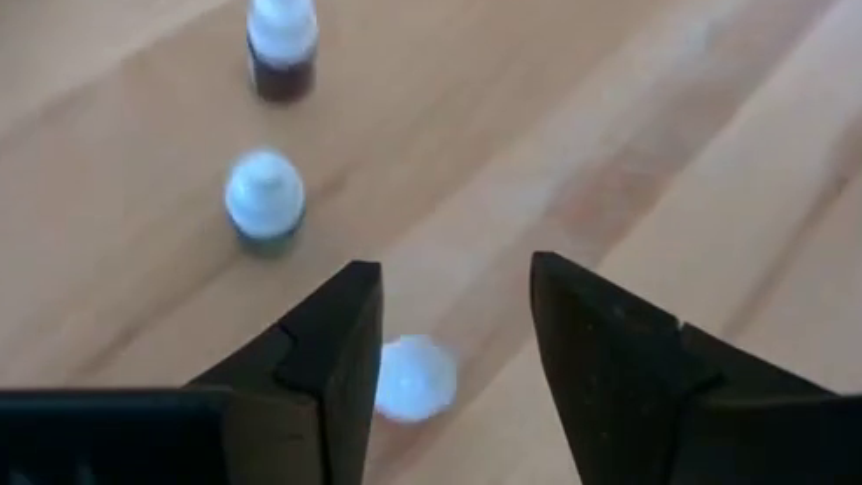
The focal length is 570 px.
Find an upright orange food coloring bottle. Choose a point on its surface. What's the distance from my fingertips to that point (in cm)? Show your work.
Where the fingertips would meet: pixel (460, 276), depth ≈ 10.9 cm
Upright orange food coloring bottle: pixel (413, 380), depth ≈ 14.8 cm
Ahead = object depth − fingertip depth = 14.8 − 10.9 = 3.9 cm
Right of the fingertips ≈ -0.8 cm
Down from the fingertips ≈ 3.4 cm
Distance = √(ahead² + right² + down²) = √(3.9² + (-0.8)² + 3.4²) = 5.2 cm
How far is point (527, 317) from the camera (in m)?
0.16
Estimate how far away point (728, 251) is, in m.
0.18
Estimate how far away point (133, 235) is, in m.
0.15
